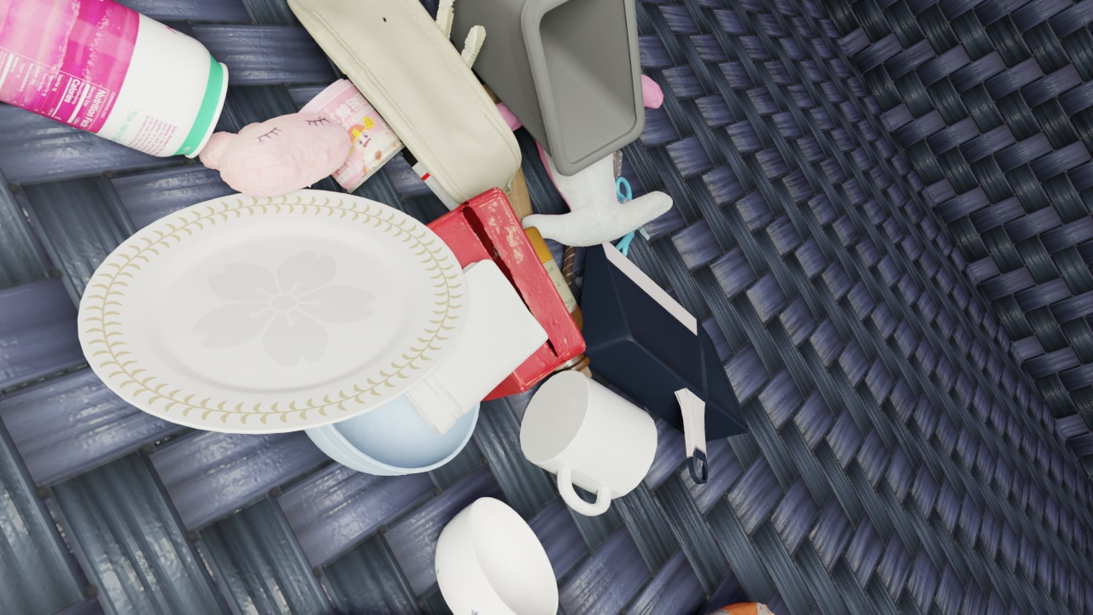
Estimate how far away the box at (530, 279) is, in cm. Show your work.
Edge pixels: (453, 210), (540, 382)
Actual size ≈ 16.3 cm
Apparent size = √((540 - 453)² + (382 - 210)²) = 193 px
Focal length ≈ 780 px
Distance = focal length · actual size / apparent size = 780 · 16.3 / 193 = 65.9 cm
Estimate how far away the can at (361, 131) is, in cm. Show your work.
Edge pixels: (315, 96), (377, 171)
Actual size ≈ 8.5 cm
Apparent size = √((377 - 315)² + (171 - 96)²) = 97 px
Distance = focal length · actual size / apparent size = 780 · 8.5 / 97 = 68.4 cm
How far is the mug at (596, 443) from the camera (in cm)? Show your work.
Edge pixels: (538, 389), (636, 487)
Actual size ≈ 12.6 cm
Apparent size = √((636 - 538)² + (487 - 389)²) = 139 px
Distance = focal length · actual size / apparent size = 780 · 12.6 / 139 = 70.7 cm
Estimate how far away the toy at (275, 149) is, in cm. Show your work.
Edge pixels: (206, 167), (346, 130)
Actual size ≈ 11.1 cm
Apparent size = √((346 - 206)² + (167 - 130)²) = 145 px
Distance = focal length · actual size / apparent size = 780 · 11.1 / 145 = 59.7 cm
